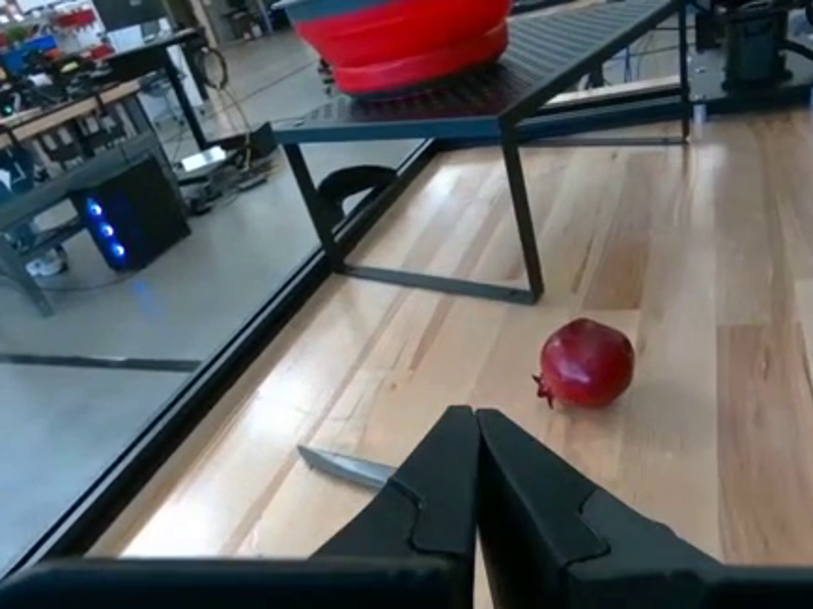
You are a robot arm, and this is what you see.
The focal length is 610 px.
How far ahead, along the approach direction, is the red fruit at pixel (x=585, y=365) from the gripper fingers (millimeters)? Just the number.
187
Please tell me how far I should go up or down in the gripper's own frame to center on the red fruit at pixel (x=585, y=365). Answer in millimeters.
60 down
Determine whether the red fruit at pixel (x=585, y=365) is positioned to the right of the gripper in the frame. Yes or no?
yes
